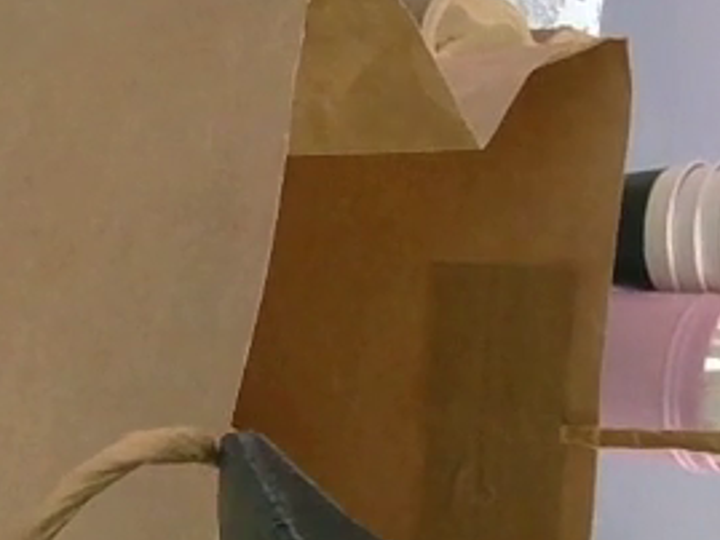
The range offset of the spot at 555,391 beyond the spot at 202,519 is 10.8 cm.
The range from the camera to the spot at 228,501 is 13.0 cm.
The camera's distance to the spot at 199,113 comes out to 20.4 cm.
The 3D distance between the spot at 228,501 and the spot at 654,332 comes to 61.4 cm.
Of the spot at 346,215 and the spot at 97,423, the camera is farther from the spot at 346,215.
